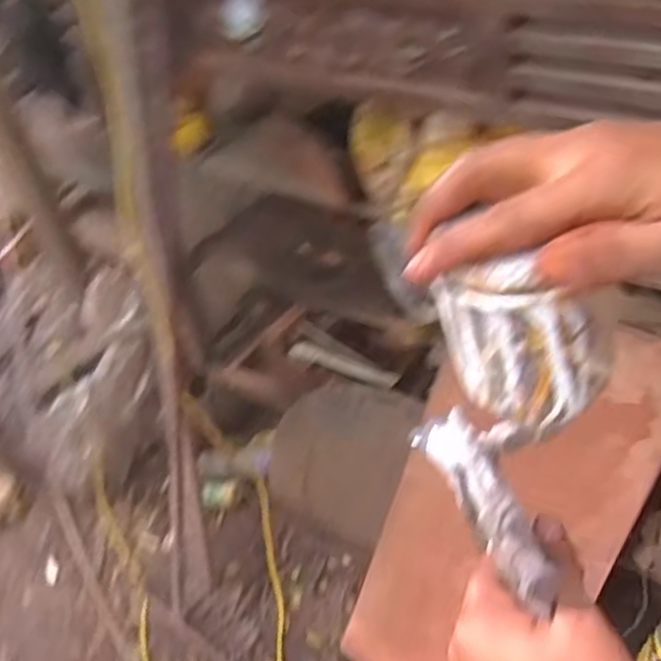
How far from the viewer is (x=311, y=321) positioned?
5.358 feet

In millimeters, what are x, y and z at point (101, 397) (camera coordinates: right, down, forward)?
(-545, 165, 1777)

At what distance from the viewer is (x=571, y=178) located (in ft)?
0.91

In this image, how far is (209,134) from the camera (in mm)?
1412

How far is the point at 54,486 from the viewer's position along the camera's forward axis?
1.78 metres

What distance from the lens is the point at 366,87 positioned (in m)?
0.97

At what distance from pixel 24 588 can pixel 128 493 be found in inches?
11.94

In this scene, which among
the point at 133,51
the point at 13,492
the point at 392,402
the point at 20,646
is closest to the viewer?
the point at 133,51

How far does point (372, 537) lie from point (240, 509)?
38.2 centimetres

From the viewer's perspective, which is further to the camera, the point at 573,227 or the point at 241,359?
the point at 241,359

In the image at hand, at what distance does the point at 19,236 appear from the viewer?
219.8cm

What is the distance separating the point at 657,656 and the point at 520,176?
110.4 centimetres

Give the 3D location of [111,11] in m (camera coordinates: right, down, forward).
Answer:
(-0.321, -0.469, 1.113)

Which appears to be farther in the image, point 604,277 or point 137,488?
point 137,488

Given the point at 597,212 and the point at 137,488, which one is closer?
the point at 597,212

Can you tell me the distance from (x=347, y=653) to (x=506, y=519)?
4.071 feet

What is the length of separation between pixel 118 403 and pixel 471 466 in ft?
5.18

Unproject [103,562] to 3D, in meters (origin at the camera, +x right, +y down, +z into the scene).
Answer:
(-0.516, 0.535, 1.683)

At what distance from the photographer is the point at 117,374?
1.80 meters

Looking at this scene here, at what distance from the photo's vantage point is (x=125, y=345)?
1962 millimetres

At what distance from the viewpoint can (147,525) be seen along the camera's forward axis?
1.75 m

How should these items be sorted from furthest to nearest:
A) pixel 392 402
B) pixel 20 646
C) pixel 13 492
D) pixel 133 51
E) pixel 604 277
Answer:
pixel 13 492 > pixel 20 646 > pixel 392 402 > pixel 133 51 > pixel 604 277

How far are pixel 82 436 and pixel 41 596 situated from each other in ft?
1.20
